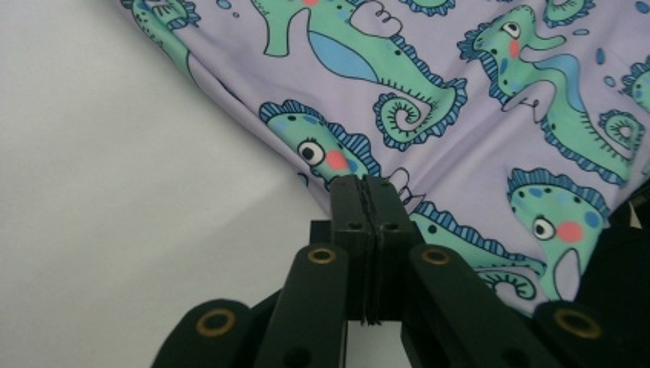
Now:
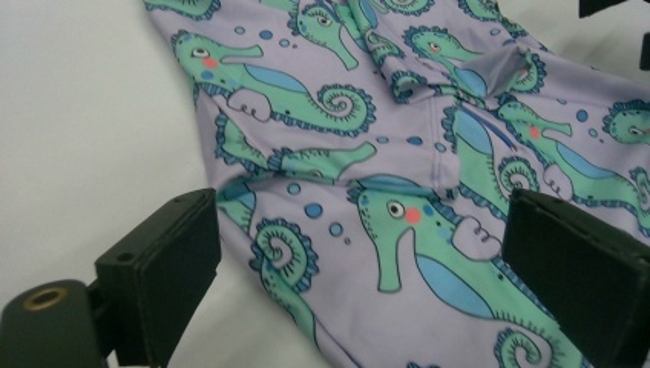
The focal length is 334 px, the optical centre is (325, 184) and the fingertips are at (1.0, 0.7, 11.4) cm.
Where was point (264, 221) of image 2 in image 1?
out of view
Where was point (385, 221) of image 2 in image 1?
[280, 2]
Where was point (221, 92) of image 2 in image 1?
out of view
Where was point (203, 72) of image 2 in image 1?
out of view
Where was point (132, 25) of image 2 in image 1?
out of view
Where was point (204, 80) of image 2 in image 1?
out of view
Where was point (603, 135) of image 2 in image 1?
out of view
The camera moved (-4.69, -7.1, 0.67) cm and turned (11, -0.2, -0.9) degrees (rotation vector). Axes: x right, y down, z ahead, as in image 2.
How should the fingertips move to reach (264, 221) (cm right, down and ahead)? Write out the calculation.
In image 1: out of view, so can't triangulate
Depth ≈ 14.1 cm
Right of the camera = (x - centre x) * depth / focal length = (264 - 325) * 14.1 / 334 = -2.6 cm
Down from the camera = (y - centre y) * depth / focal length = (221 - 184) * 14.1 / 334 = 1.6 cm
From the fingertips = (right, down, depth) - fingertips = (-2.6, 1.6, 14.1) - (1.0, 0.7, 11.4) = (-3.6, 0.9, 2.7) cm
Between the fingers? no
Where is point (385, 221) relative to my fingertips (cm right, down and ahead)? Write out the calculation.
In image 1: (280, 2)
Lens distortion: small
With the camera's turn undone = (280, 2) rotated by (-11, 0.2, 0.9) degrees = (287, 78)
Disparity in y = 78 - 221 = -143 px
Pixels from centre = 78 - 184 = -106 px
Depth = (focal length * move down - pixels from centre * move ahead) / disparity = (334 * (-7.1) - (-106) * 0.67) / (-143) = (-2371.4 - (-71.02)) / (-143) = -2300.38 / (-143) = 16.1 cm
Right of the camera = (x - centre x) * depth / focal length = (385 - 325) * 16.1 / 334 = 2.9 cm
Down from the camera = (y - centre y) * depth / focal length = (221 - 184) * 16.1 / 334 = 1.8 cm
From the fingertips = (right, down, depth) - fingertips = (2.9, 1.8, 16.1) - (1.0, 0.7, 11.4) = (1.9, 1.1, 4.7) cm
Between the fingers? no
